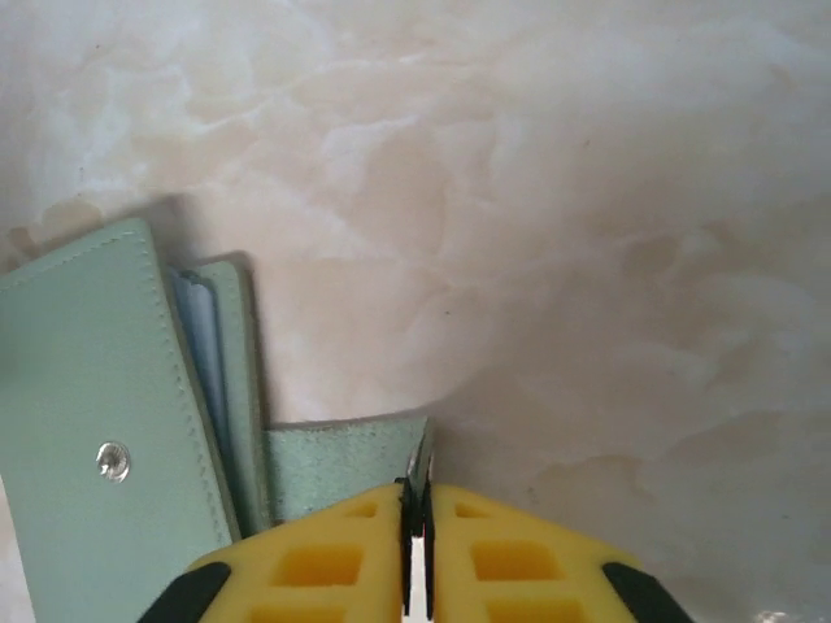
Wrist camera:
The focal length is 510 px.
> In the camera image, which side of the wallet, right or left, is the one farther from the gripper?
Left.
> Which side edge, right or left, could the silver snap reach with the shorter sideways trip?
Left.
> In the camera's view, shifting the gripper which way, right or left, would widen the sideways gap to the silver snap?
Right.
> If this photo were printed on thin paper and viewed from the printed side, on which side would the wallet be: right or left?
Left.
